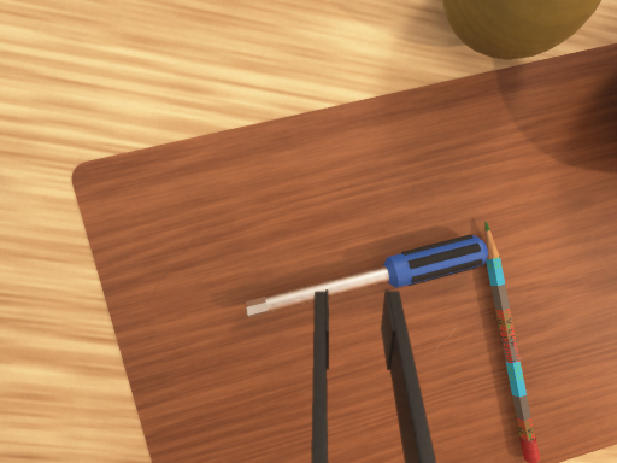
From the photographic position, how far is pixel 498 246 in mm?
228

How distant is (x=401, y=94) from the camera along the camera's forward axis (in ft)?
0.71

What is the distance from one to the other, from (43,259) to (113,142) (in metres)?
0.06

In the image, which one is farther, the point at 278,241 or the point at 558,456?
the point at 558,456

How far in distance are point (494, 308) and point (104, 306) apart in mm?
200

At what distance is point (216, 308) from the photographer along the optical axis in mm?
213

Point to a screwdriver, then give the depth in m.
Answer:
[392,271], 0.207 m

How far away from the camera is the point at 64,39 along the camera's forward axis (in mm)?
199

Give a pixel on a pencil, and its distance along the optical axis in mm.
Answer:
[511, 351], 224 mm

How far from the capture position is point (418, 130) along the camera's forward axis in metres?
0.22

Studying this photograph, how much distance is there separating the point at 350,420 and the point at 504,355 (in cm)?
9.0

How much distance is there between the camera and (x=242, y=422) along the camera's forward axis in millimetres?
218

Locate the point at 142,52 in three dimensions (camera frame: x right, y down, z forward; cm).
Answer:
(-7.8, -8.5, 20.3)

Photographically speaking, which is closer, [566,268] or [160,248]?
[160,248]

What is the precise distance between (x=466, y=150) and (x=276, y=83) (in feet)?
0.34

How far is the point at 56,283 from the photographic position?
8.05 inches

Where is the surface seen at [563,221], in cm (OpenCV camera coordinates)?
(13.7, -0.6, 23.1)

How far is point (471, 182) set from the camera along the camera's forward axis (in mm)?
224

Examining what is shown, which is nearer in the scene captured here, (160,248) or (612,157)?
(160,248)
